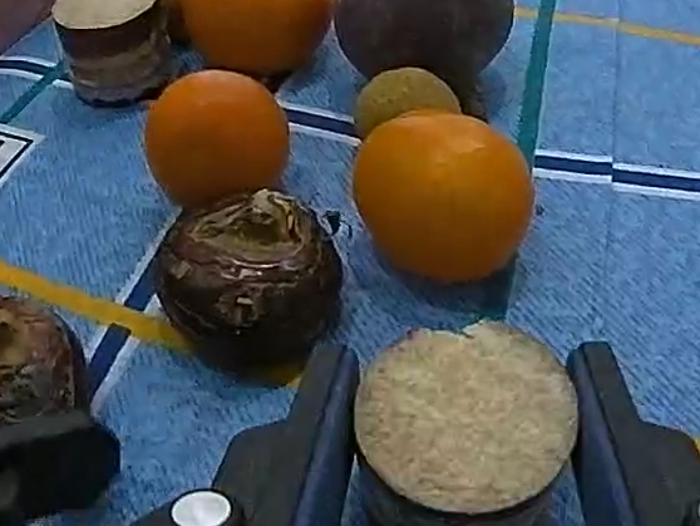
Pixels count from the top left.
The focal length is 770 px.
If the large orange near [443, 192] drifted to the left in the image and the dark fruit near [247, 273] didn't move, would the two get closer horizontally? yes
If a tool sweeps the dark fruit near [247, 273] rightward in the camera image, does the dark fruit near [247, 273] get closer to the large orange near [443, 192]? yes
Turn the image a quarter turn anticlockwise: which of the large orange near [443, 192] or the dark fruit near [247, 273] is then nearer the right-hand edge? the dark fruit
